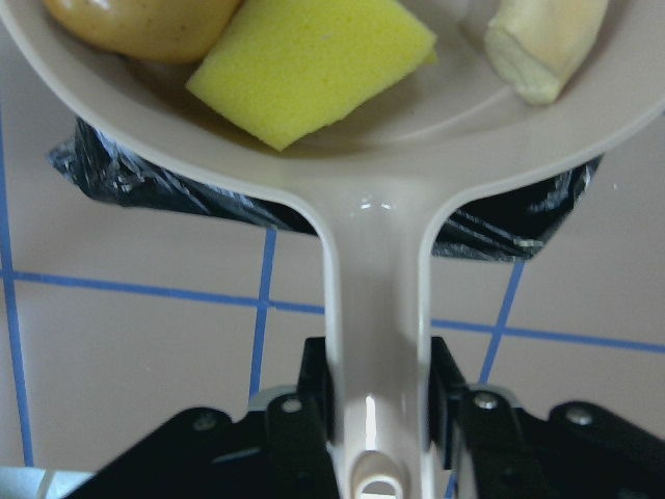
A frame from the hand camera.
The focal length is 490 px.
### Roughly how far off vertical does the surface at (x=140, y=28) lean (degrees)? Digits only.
48

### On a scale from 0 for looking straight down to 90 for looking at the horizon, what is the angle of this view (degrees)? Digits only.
19

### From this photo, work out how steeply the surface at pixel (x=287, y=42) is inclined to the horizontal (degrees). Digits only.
6

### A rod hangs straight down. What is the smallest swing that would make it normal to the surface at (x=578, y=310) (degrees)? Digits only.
0

